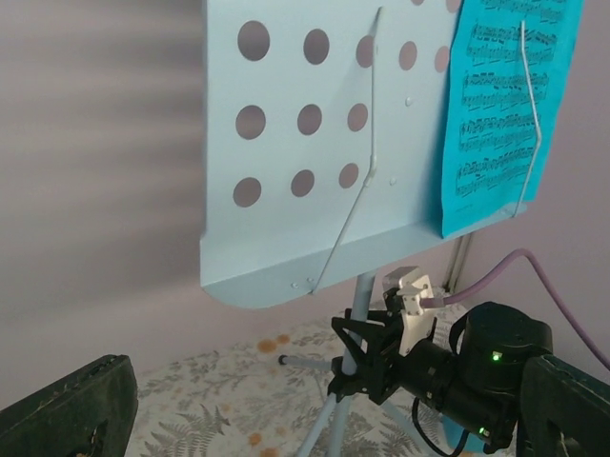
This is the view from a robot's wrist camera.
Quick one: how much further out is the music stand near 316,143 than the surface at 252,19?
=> around 6.3 cm
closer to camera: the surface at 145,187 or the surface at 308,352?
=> the surface at 145,187
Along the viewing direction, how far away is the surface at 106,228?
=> around 63.2 cm
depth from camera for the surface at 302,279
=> around 30.0 cm
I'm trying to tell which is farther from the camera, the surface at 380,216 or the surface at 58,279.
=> the surface at 58,279
